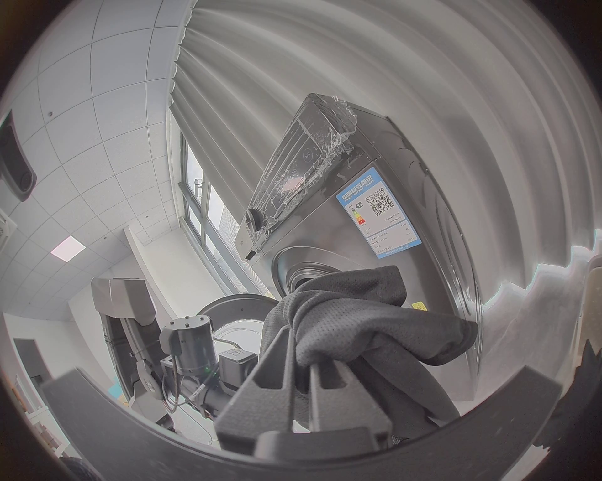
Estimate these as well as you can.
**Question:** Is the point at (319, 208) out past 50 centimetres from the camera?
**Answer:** no

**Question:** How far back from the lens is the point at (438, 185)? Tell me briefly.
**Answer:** Around 39.6 centimetres.

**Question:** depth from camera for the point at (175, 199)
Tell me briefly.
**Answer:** Approximately 287.2 centimetres.

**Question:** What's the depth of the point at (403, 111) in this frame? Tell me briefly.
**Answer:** 37.3 centimetres from the camera.

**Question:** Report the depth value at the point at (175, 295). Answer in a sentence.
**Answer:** I'd say 301.9 centimetres.

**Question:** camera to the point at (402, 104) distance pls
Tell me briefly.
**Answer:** About 36.8 centimetres from the camera.

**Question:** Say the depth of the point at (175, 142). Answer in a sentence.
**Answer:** That's 183.1 centimetres.

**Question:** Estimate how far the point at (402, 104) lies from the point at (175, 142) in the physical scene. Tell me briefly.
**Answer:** roughly 285.6 centimetres

